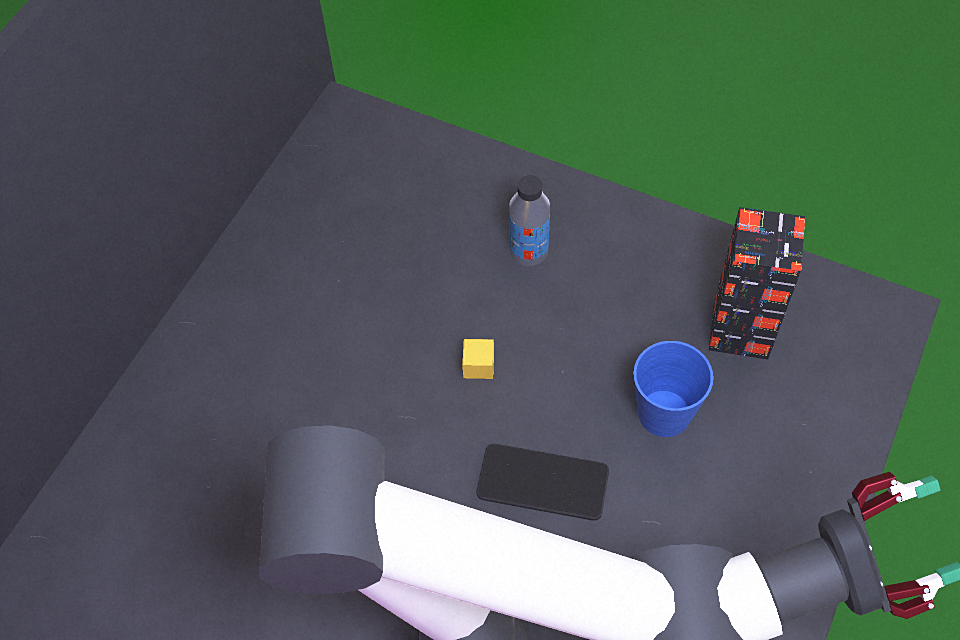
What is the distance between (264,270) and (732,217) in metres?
1.382

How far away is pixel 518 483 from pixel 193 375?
1.410 feet

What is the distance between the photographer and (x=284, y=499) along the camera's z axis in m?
0.890

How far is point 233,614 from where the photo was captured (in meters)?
1.333

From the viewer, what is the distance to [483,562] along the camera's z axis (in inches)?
36.29

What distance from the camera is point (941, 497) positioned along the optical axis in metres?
2.303

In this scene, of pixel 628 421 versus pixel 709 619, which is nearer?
pixel 709 619

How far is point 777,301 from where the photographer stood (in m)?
1.363

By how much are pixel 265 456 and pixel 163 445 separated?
12.6 centimetres

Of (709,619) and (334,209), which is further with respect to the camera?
(334,209)

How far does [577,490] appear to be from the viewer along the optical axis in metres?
1.387

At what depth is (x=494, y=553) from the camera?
92.5 cm

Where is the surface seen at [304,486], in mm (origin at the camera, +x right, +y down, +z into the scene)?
(-130, 124, 889)

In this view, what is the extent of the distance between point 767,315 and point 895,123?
1581 millimetres

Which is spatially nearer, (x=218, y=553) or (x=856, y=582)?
(x=856, y=582)

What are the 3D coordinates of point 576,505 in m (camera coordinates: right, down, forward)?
(0.111, 0.214, 1.378)

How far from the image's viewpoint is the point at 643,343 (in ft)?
4.899
